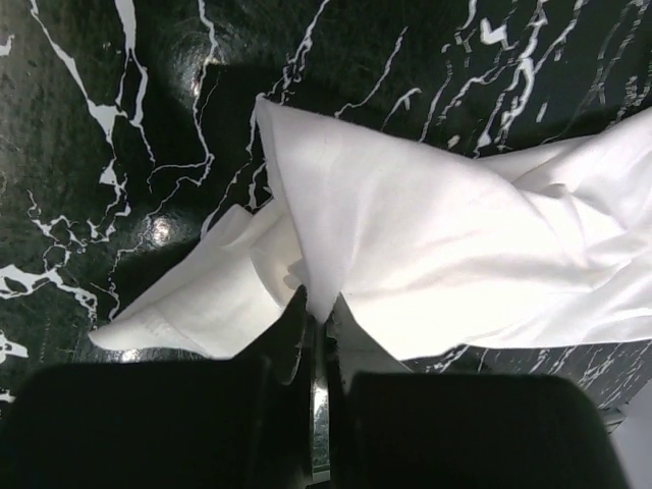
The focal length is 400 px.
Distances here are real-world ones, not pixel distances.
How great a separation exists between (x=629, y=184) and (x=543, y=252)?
10.0 cm

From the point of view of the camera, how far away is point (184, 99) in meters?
0.13

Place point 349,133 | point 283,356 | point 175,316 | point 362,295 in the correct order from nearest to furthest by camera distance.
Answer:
point 283,356, point 349,133, point 175,316, point 362,295

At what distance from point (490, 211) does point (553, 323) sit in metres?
0.19

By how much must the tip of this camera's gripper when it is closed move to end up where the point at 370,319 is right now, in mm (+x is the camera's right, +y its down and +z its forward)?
(22, 14, 37)

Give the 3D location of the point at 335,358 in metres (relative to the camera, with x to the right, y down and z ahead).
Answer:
(0.002, 0.023, 0.084)

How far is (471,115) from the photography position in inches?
7.51

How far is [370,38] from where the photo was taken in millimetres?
149

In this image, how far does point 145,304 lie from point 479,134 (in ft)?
0.57

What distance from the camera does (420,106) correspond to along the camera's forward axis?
175mm

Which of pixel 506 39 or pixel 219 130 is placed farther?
pixel 506 39

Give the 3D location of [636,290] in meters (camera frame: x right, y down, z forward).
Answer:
(0.260, 0.036, 0.330)

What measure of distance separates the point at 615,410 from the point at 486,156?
68.7cm

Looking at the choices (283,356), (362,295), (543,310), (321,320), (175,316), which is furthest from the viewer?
(543,310)

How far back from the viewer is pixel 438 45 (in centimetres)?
16.3

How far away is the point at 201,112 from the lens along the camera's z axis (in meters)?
0.14

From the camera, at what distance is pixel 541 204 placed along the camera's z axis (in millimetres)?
209

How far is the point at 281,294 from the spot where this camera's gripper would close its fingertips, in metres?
0.02

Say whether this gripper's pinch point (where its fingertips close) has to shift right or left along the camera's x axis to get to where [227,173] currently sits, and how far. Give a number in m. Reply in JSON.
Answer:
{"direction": "left", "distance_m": 0.036}

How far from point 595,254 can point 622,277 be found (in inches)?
2.59

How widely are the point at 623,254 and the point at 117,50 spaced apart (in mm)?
337

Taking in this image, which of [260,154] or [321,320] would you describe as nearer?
[321,320]

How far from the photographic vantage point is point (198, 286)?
0.15 metres

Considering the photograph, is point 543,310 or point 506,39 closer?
point 506,39

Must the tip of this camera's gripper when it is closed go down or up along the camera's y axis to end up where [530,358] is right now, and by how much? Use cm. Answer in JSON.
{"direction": "down", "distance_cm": 8.7}

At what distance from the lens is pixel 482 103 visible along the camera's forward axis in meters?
0.19

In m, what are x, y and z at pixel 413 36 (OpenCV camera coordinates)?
(0.034, -0.084, 0.156)
